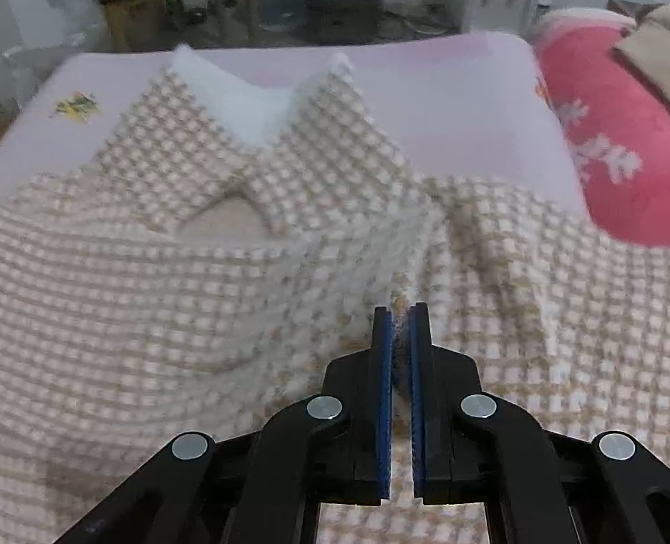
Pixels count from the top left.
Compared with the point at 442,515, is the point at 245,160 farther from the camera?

Yes

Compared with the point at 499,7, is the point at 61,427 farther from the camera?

No

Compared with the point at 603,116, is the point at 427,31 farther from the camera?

Yes

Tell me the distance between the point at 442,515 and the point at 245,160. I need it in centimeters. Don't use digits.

Twenty-three centimetres

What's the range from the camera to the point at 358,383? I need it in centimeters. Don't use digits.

Nine centimetres

